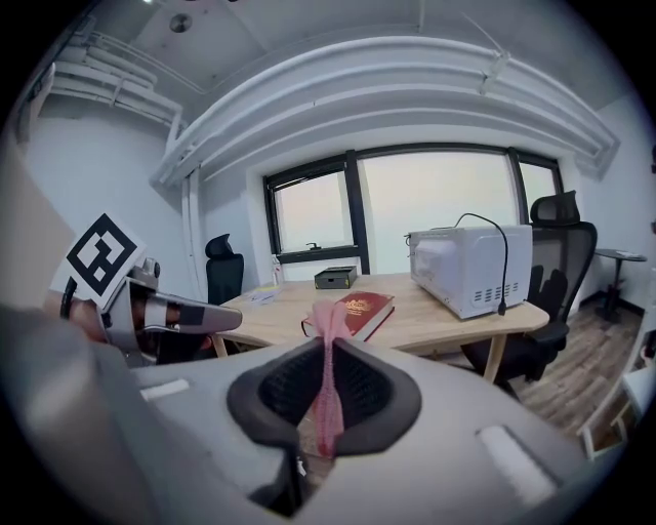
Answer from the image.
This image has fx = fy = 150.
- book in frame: yes
